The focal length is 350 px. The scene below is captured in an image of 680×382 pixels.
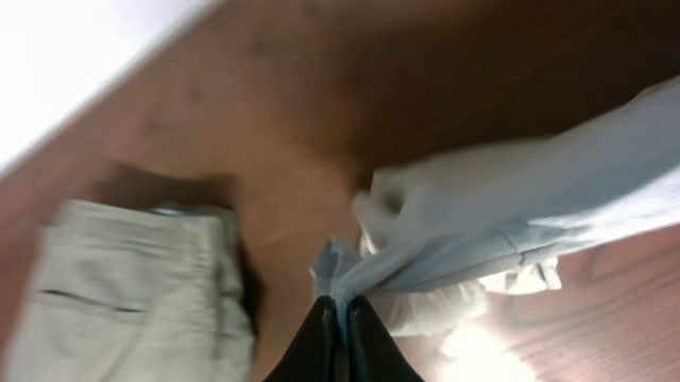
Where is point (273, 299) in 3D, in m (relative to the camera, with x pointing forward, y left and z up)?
(0.457, 0.092, -0.144)

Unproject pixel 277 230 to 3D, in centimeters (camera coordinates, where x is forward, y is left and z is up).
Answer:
(46.0, 8.6, -5.3)

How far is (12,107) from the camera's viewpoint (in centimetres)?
47.3

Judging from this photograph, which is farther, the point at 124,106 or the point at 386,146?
the point at 124,106

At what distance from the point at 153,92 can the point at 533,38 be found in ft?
1.698

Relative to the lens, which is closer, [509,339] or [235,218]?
[509,339]

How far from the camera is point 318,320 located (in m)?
0.076

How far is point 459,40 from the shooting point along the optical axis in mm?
421

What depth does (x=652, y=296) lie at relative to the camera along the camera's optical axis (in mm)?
370

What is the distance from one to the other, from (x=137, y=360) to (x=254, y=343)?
147 mm

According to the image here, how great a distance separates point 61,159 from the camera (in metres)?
0.535

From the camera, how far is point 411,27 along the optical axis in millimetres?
434

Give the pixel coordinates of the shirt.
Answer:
(510, 224)

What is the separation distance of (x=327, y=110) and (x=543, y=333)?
371mm

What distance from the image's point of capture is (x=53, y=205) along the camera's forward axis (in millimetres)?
533

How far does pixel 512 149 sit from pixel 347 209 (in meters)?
0.209

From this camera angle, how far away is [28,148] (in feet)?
1.797

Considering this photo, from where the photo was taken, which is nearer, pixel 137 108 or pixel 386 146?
pixel 386 146
